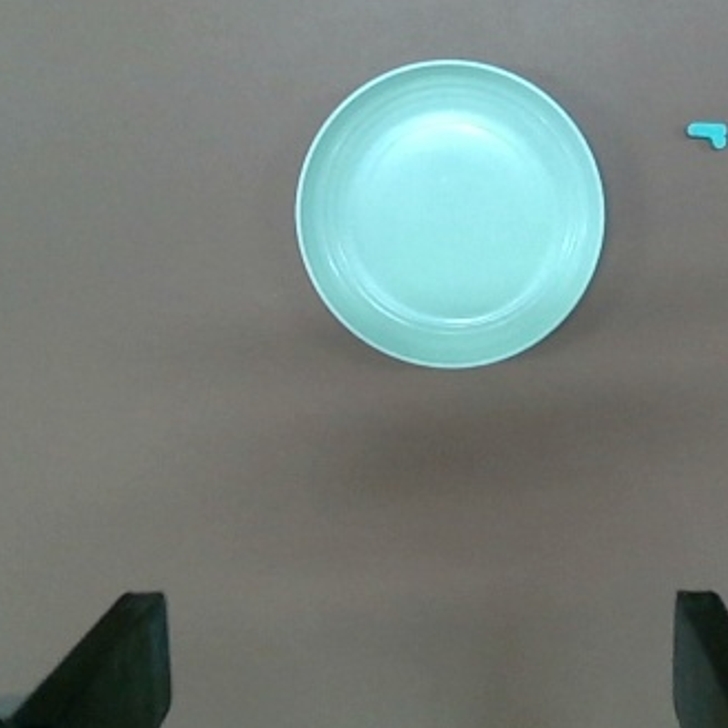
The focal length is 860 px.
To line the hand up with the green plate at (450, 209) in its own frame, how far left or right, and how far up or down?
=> The gripper should go 0.3 in to the left and 3.0 in up.
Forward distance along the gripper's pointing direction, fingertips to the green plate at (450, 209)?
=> Estimated 16.1 in.
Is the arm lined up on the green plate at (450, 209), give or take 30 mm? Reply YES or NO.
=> NO
